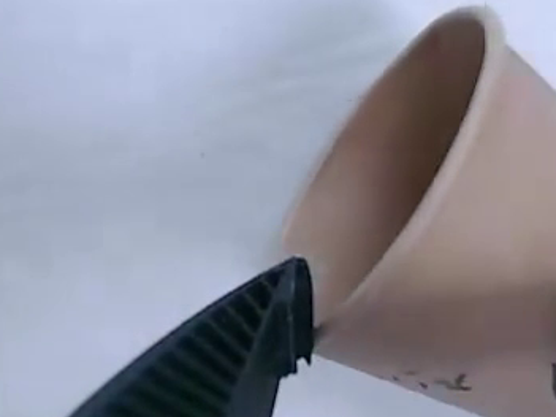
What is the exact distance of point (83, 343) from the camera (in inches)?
7.67

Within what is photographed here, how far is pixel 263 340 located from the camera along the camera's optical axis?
11.4 cm

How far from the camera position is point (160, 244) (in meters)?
0.185

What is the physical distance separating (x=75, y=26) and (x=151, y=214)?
0.048 metres

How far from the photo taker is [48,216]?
0.186 metres

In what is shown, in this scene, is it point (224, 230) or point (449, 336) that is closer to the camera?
point (449, 336)

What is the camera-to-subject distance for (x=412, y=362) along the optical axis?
0.126 metres

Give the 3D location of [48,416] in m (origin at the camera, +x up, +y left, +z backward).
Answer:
(-0.055, 0.061, -0.202)

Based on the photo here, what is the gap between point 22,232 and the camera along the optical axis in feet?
0.615

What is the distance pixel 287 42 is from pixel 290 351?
0.079m

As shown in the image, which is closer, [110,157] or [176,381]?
[176,381]

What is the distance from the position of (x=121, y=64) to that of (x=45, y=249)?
0.052 metres

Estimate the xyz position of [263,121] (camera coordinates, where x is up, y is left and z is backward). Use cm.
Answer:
(2.1, 0.3, -17.5)

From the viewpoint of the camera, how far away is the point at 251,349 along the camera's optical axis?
4.32 inches

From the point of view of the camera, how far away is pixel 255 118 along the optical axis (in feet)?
0.573

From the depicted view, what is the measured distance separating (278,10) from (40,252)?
86 millimetres
